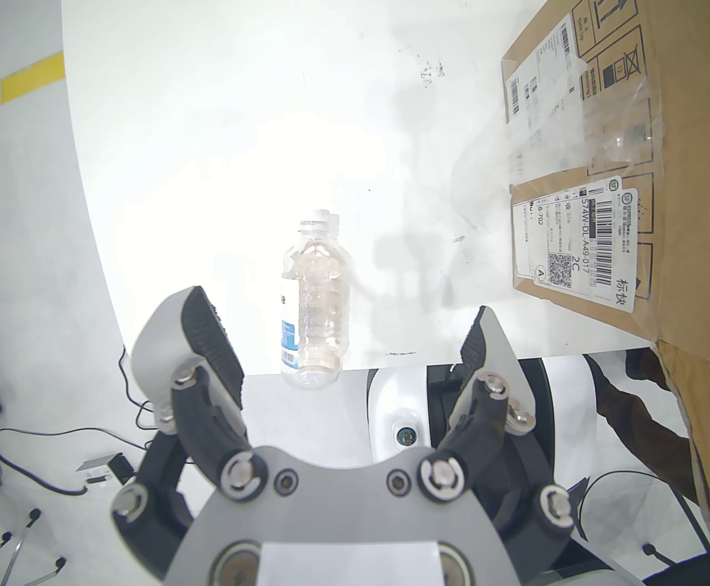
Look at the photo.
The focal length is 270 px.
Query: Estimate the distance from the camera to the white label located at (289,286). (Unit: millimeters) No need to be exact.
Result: about 257 mm
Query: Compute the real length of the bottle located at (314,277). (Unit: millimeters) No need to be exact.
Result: about 191 mm
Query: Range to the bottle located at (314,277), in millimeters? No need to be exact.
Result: about 270 mm
